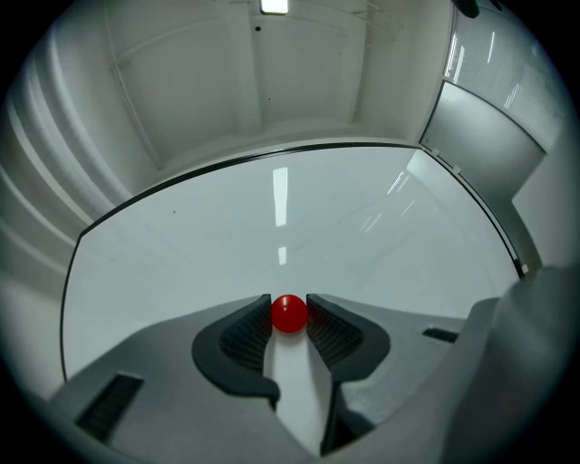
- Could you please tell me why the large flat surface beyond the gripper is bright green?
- The large flat surface is actually white, not bright green.
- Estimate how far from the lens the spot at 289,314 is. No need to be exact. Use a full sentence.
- Measured from the camera, the spot at 289,314 is 9 cm away.
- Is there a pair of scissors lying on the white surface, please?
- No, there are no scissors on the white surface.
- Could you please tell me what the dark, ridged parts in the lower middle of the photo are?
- The gripper's fingertips
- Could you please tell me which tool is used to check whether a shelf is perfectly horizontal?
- A spirit level
